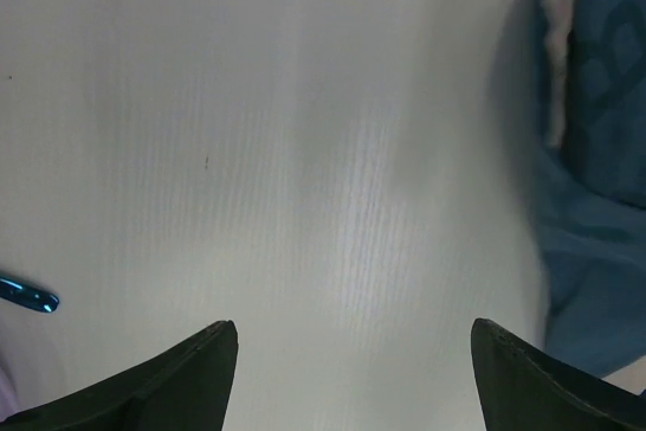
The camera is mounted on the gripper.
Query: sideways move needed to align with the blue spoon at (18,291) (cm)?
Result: left 16.1 cm
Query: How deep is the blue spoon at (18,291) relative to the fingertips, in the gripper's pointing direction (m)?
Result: 0.052 m
